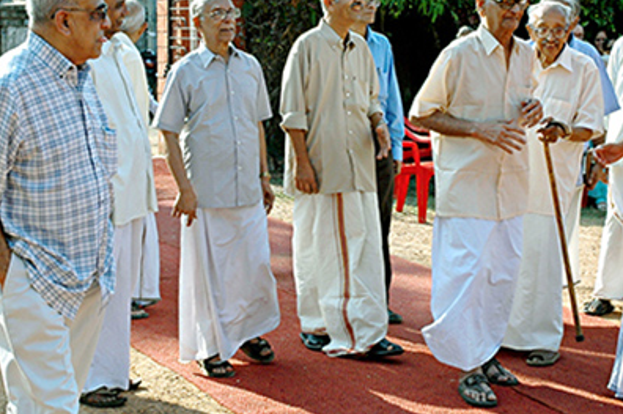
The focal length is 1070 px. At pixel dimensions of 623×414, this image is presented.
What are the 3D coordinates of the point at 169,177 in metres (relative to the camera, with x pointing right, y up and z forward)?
(-1.63, 0.34, 12.28)

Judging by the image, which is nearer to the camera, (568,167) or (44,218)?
(44,218)

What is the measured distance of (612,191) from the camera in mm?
7182

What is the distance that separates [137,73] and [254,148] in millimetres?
833

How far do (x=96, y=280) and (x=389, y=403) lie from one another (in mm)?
2169

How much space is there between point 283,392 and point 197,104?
1.61 metres

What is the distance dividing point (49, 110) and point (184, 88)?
2.41 metres

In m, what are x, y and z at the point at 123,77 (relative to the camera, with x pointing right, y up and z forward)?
(-0.96, 0.66, 5.48)

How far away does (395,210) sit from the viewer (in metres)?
11.5

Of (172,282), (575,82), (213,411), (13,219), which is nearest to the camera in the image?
(13,219)

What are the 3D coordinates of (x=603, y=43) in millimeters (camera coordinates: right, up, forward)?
(3678, 2061, 13276)

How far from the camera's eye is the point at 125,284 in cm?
535

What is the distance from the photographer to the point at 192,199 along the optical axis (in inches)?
222

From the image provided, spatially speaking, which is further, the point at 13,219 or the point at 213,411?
the point at 213,411

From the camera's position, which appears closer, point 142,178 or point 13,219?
point 13,219

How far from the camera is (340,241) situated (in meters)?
6.16

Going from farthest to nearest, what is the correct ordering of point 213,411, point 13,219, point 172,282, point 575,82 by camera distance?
point 172,282
point 575,82
point 213,411
point 13,219

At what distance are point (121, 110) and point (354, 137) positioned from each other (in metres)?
1.39

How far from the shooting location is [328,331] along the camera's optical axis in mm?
6250

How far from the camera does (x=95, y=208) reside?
351cm

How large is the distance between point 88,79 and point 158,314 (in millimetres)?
3757

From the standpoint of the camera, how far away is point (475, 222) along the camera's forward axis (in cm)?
544

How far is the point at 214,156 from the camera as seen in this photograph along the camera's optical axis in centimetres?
576
